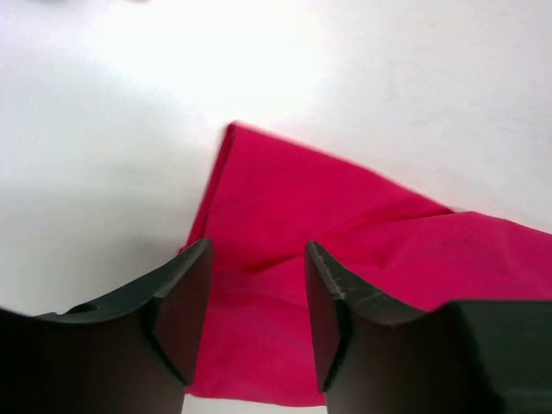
What's the depth of the point at (109, 59) in this frame (millimetres)? No need to be exact. Tell me briefly. Somewhere near 189 mm.
Identify the one closer to the camera: the point at (126, 383) or the point at (461, 26). Answer in a sentence. The closer one is the point at (126, 383).
How far is it from the point at (109, 59) over to the point at (461, 26) (millimetres)? No need to be exact. Tell me briefly. Around 248 mm.
Guess how far the point at (67, 238) is from the lens. [millimetres] No need to be exact. Tell me briefly. 202 mm or so.
Of the two, the point at (236, 82) and the point at (417, 303), which is closest to the camera? Answer in a sentence. That would be the point at (236, 82).
how far is it the point at (417, 303) to the point at (126, 383)
[millimetres] No need to be exact. Answer in a sentence. They're about 274 mm apart.
What's the camera's distance to the point at (247, 69) (millimetres)? No need to be exact. Answer in a sentence. The camera is 212 mm from the point at (247, 69).
Give the 3D distance separating the point at (67, 238) and the point at (236, 82). [millimetres] No need to be exact. Tell me briefly. Around 140 mm.
